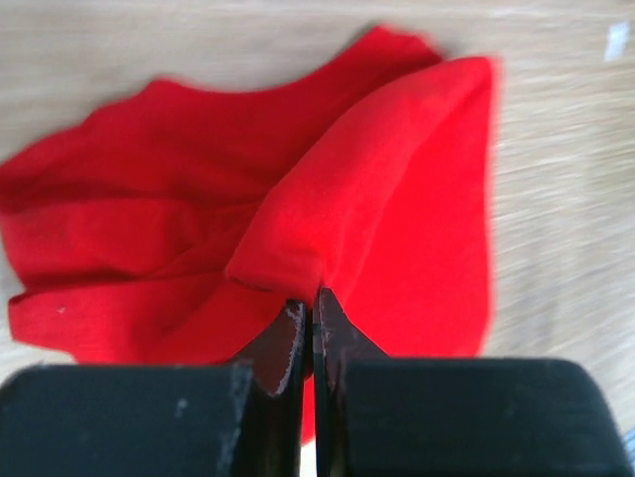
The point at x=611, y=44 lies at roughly 13.5 in from the camera.
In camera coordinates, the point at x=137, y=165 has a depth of 8.0 in.
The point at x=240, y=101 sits 8.6 in from the camera.
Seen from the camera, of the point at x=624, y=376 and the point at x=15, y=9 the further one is the point at x=624, y=376.
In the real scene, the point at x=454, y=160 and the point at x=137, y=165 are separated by 7.6 in, point to point.
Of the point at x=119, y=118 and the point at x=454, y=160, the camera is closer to the point at x=119, y=118.
